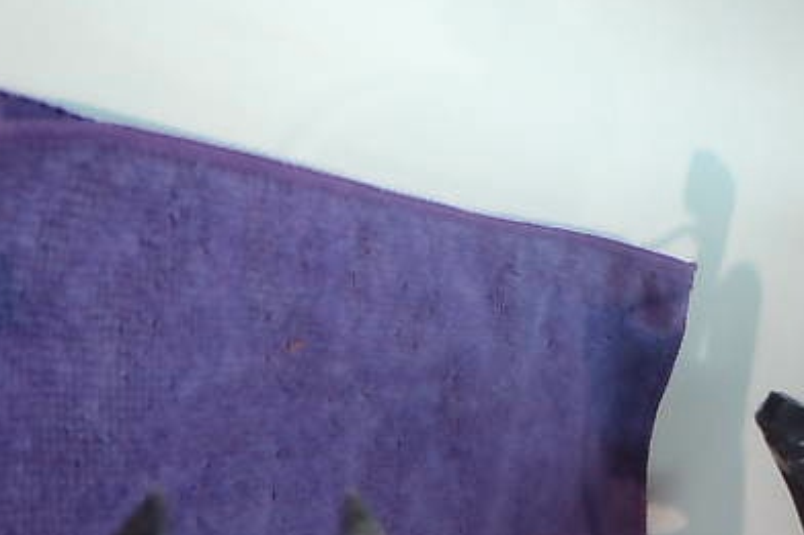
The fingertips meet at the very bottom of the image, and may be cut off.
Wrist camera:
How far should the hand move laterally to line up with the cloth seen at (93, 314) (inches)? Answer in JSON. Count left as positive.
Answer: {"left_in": 1.3}
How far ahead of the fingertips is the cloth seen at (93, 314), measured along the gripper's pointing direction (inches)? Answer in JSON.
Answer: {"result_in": 2.4}
